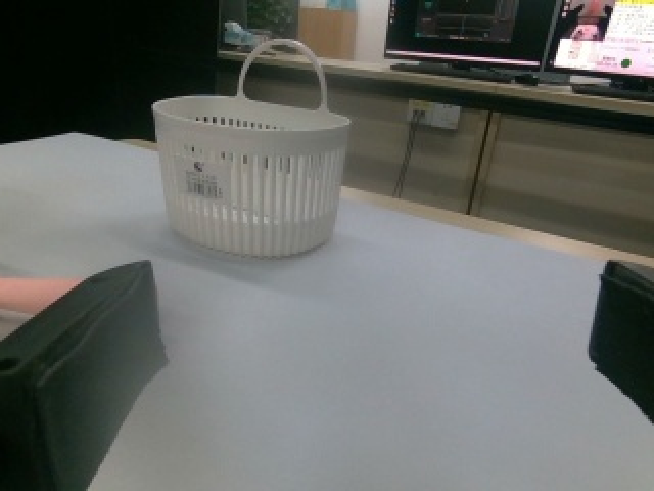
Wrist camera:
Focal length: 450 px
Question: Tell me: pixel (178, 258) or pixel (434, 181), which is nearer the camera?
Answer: pixel (178, 258)

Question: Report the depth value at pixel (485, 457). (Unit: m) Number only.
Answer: 0.193

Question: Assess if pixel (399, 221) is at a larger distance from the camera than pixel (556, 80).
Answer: No

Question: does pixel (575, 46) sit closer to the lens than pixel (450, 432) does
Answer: No

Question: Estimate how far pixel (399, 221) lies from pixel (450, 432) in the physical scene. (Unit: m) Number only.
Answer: 0.253

